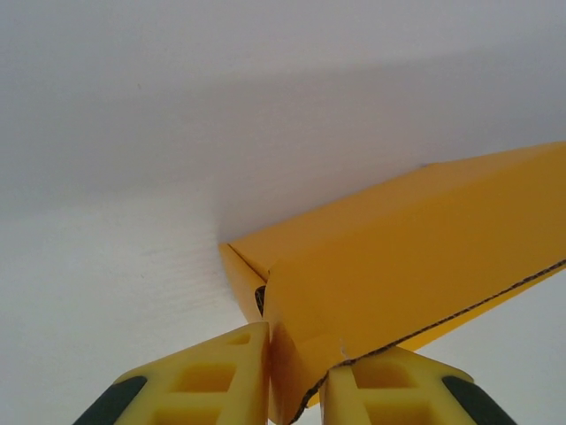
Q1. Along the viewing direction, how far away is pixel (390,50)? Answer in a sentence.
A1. From the lens, pixel (390,50) is about 9.0 in away.

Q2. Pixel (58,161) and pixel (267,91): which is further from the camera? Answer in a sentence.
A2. Measured from the camera, the farther of pixel (58,161) and pixel (267,91) is pixel (267,91).

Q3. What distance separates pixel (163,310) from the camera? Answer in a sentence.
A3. Relative to the camera, pixel (163,310) sits at a depth of 7.7 in.

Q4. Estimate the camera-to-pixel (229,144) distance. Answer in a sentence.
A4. Pixel (229,144) is at a depth of 8.0 in.

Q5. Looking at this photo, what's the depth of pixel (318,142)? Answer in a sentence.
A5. The distance from the camera to pixel (318,142) is 8.5 in.

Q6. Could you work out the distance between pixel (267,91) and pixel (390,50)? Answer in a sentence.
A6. The 3D distance between pixel (267,91) and pixel (390,50) comes to 3.6 in.

